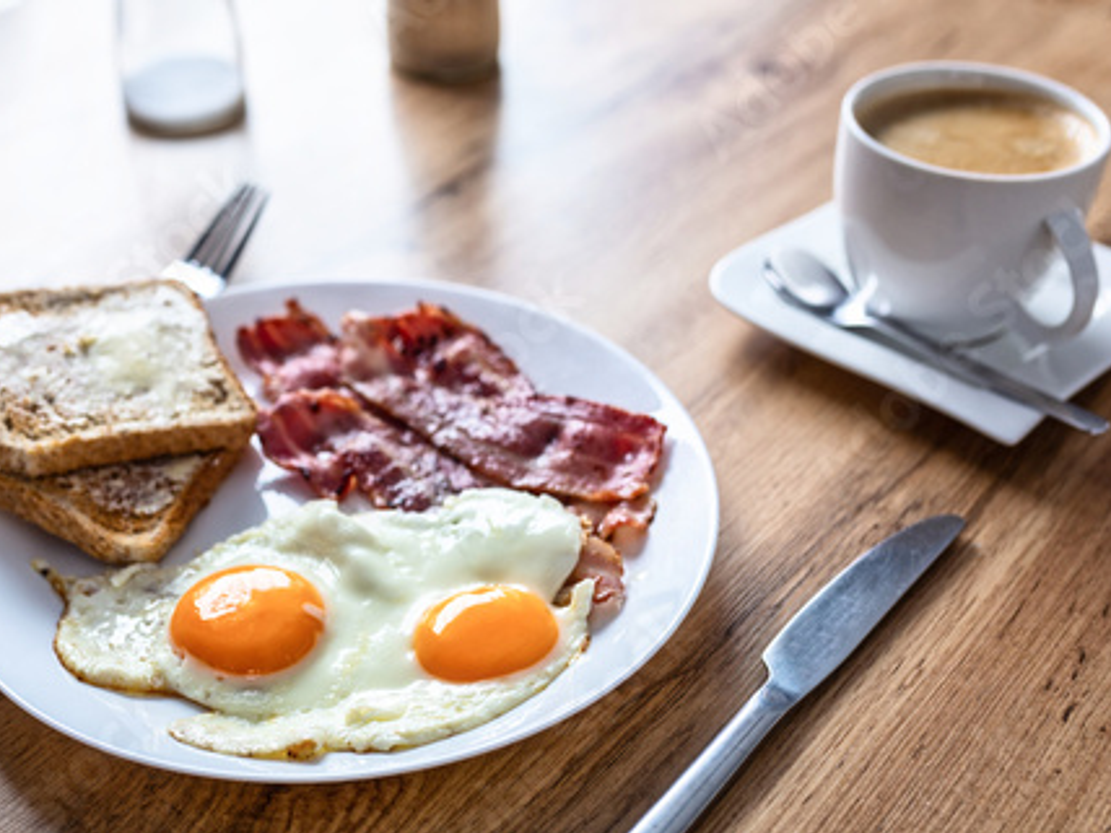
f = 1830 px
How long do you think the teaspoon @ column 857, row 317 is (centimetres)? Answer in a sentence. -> It's about 14.2 centimetres long.
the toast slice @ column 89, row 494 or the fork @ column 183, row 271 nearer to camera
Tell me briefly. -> The toast slice, by the look of it.
